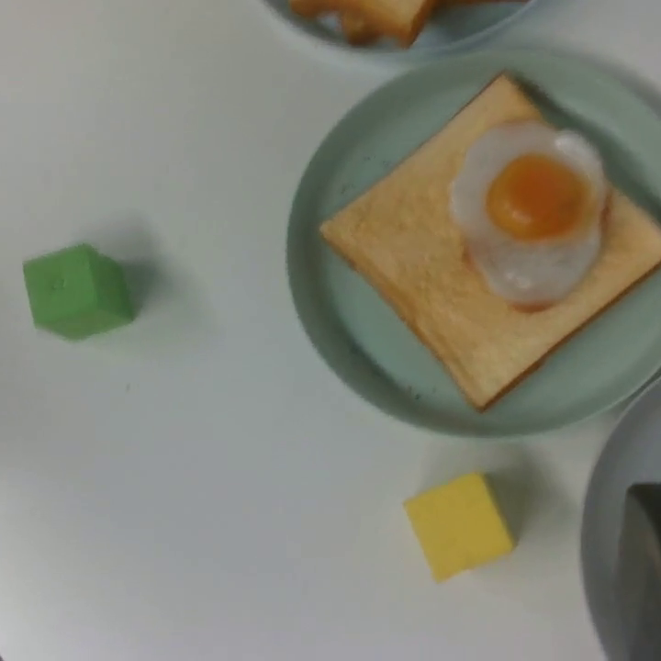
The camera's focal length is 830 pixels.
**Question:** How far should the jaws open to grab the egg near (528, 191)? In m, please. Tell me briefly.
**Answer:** The egg near (528, 191) is roughly 0.066 metres across.

